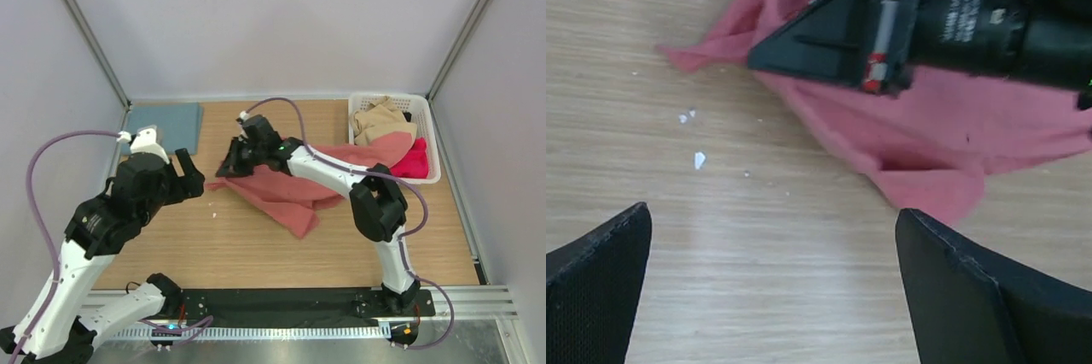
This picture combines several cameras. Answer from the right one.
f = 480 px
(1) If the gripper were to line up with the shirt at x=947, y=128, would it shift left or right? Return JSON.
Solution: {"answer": "right"}
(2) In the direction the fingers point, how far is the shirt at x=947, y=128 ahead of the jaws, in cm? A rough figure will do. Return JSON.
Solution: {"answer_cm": 25}
